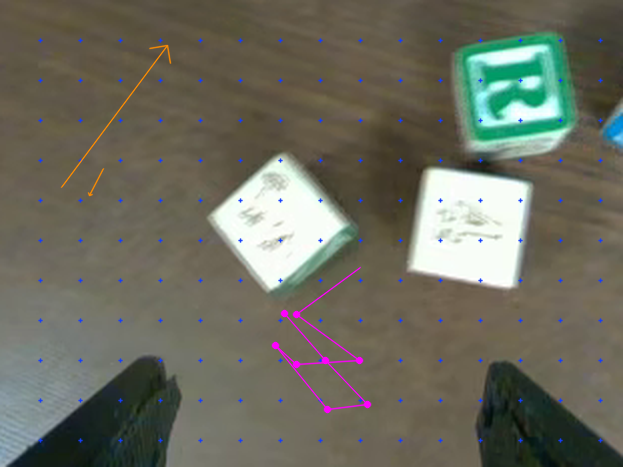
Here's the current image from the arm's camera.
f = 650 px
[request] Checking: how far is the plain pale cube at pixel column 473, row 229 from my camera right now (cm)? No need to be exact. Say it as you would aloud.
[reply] eighteen centimetres
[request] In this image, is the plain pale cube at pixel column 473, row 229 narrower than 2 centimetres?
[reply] no
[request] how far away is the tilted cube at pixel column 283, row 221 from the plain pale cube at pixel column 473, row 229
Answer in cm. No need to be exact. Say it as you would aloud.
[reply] six centimetres
